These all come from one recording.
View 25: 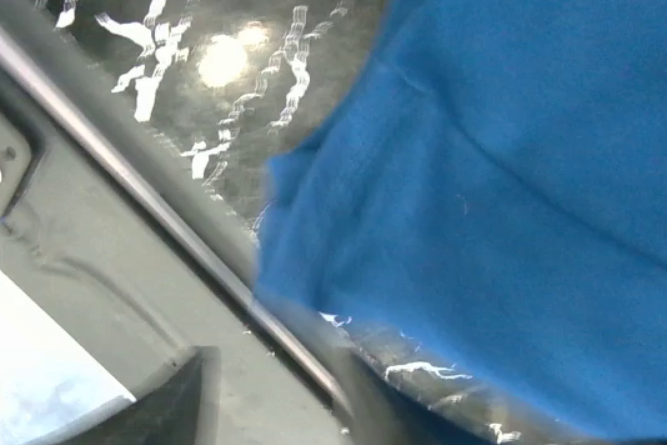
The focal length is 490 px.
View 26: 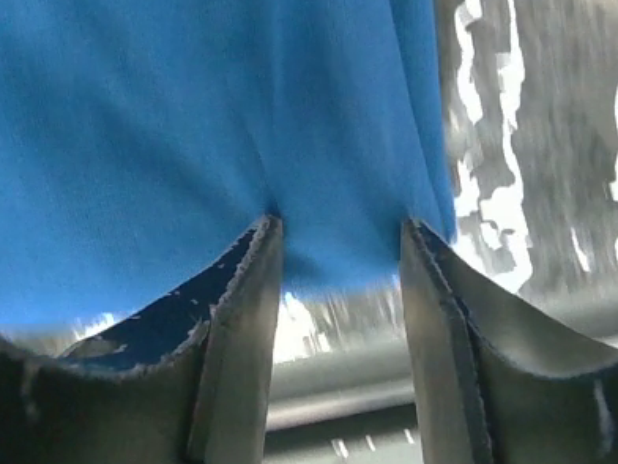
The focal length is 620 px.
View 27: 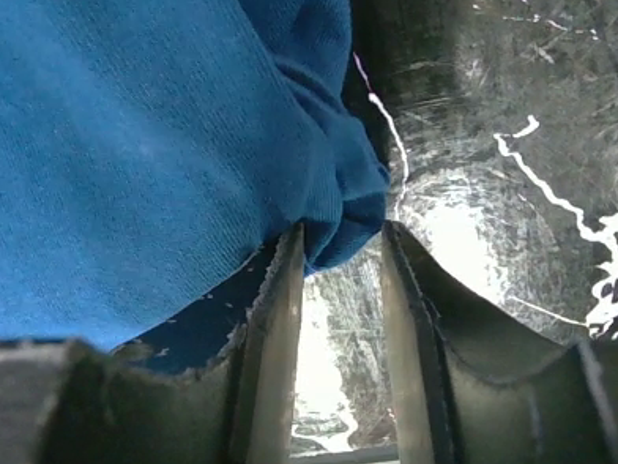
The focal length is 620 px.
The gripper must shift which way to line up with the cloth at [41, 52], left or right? left
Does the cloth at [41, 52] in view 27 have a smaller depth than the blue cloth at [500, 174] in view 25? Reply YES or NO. YES
